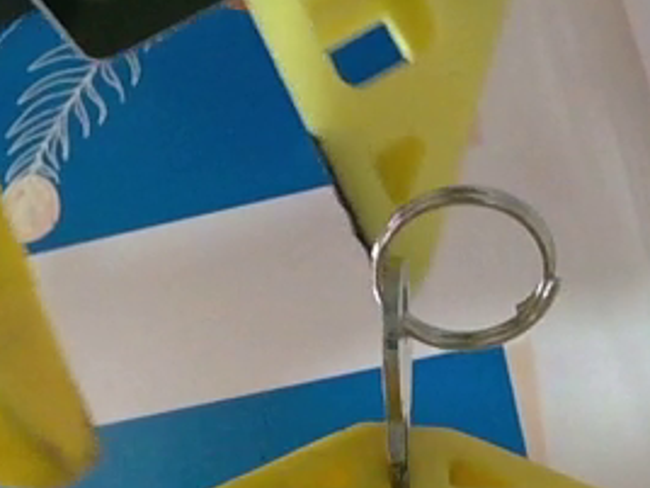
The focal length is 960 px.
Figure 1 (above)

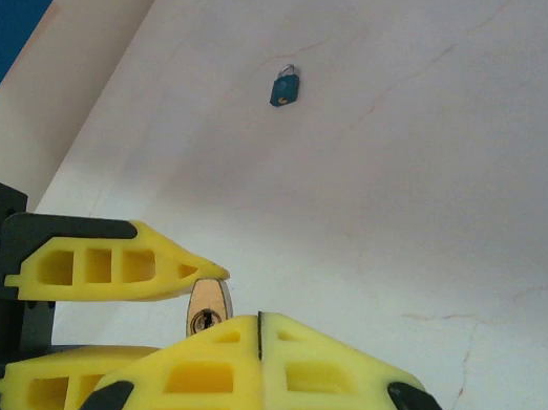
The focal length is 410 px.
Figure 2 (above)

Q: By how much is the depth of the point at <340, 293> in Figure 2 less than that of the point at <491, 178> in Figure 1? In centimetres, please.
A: 36 cm.
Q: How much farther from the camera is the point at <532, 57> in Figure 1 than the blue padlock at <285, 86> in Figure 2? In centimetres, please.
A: 27 cm.
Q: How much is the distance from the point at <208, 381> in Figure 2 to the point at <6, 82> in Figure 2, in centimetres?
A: 73 cm.
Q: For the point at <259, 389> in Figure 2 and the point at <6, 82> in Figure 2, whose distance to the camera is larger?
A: The point at <6, 82> in Figure 2.
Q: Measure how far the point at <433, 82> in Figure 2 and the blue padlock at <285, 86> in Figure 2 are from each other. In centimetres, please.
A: 13 cm.
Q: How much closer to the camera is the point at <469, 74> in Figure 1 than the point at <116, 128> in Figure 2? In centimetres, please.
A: 50 cm.
